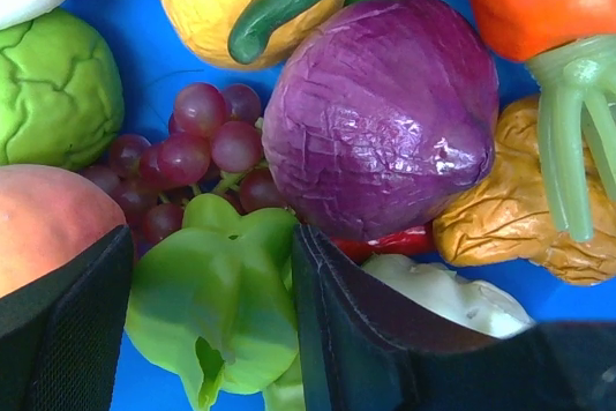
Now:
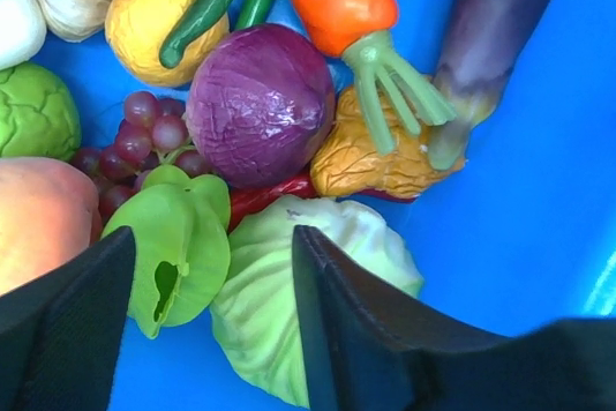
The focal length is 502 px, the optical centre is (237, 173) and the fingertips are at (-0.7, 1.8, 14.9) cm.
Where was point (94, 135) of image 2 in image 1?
[142, 113]
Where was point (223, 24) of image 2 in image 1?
out of view
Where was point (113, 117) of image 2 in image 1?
[169, 91]
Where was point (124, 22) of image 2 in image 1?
out of view
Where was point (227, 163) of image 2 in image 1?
[318, 213]
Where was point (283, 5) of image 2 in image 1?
out of view
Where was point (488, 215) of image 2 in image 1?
out of view
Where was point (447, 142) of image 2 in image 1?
out of view
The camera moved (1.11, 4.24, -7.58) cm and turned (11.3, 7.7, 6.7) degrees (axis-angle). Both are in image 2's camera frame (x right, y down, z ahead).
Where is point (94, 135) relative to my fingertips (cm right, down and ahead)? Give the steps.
Same point in image 1: (142, 113)
Lens distortion: small
With the camera's turn undone = (142, 113) rotated by (-11.3, -7.7, -6.7) degrees = (69, 228)
Disparity in y = 228 - 135 = 93 px
Pixels from centre = 228 - 173 = 55 px
Depth = (focal length * move down - pixels from centre * move ahead) / disparity = (502 * 4.24 - 55 * (-7.58)) / 93 = (2128.48 - (-416.9)) / 93 = 2545.38 / 93 = 27.4 cm
Right of the camera = (x - centre x) * depth / focal length = (94 - 237) * 27.4 / 502 = -7.8 cm
Down from the camera = (y - centre y) * depth / focal length = (135 - 173) * 27.4 / 502 = -2.1 cm
From the fingertips = (right, down, depth) - fingertips = (-7.8, -2.1, 27.4) - (-0.7, 1.8, 14.9) = (-7.1, -3.9, 12.5) cm
Is that point where the fingertips would close? no
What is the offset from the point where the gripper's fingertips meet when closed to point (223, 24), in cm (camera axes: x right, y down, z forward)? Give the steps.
Same point in image 1: out of view, so can't triangulate
Estimated depth: about 22.6 cm
Right of the camera = (x - centre x) * depth / focal length = (223 - 237) * 22.6 / 502 = -0.6 cm
Down from the camera = (y - centre y) * depth / focal length = (24 - 173) * 22.6 / 502 = -6.7 cm
From the fingertips = (right, down, depth) - fingertips = (-0.6, -6.7, 22.6) - (-0.7, 1.8, 14.9) = (0.1, -8.5, 7.7) cm
Is that point where the fingertips would close? no
